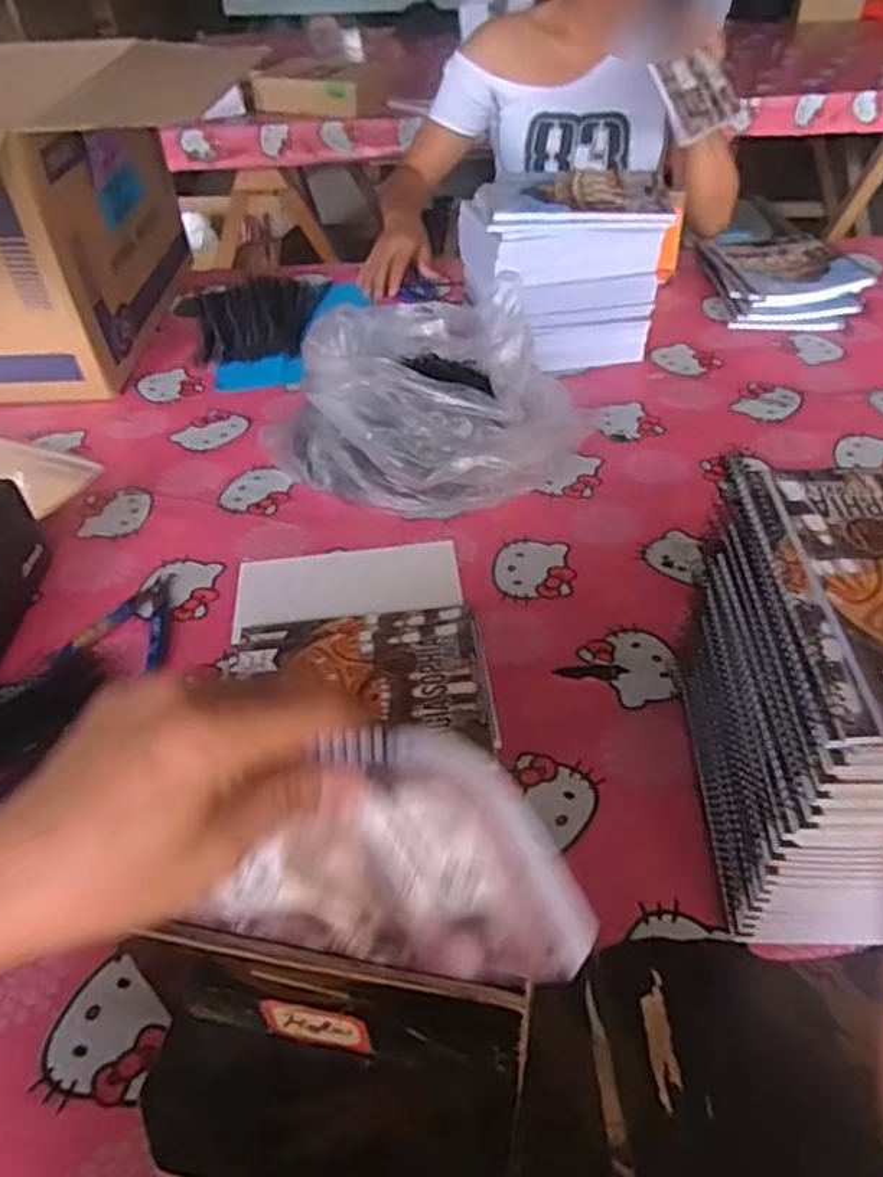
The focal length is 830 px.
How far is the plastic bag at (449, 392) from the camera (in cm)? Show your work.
Edges: (272, 431), (590, 429)
Physical size ~ 32.2 cm
Apparent size = sqrt((590 - 272)**2 + (431 - 429)**2) = 318 px
Depth = focal length * physical size / apparent size = 830 * 32.2 / 318 = 84.0 cm
